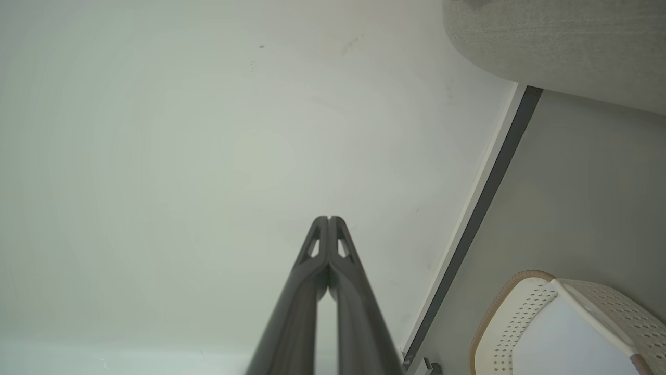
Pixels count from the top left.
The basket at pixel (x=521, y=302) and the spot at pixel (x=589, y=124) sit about 34.7 cm from each other.
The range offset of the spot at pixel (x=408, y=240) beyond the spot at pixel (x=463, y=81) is 21.4 cm.
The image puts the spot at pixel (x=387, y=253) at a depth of 75.0 cm.
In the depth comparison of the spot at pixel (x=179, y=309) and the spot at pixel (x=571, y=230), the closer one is the spot at pixel (x=571, y=230).
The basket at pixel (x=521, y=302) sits 44.6 cm from the camera.
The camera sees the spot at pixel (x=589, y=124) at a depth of 43.9 cm.
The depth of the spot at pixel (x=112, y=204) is 61.3 cm.
